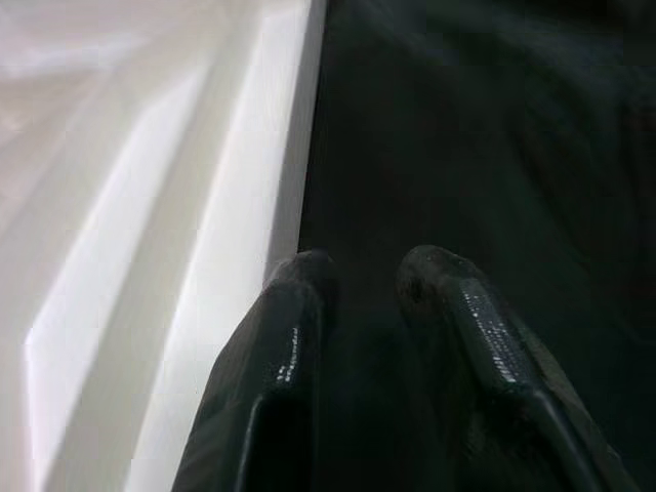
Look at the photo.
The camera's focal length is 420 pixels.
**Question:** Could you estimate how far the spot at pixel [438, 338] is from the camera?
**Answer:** 73 mm

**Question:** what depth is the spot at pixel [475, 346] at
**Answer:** 61 mm

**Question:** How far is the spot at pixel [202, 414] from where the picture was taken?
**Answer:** 62 mm

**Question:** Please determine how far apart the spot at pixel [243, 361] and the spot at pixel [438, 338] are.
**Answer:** 34 mm

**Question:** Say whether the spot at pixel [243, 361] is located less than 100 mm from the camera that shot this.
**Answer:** Yes

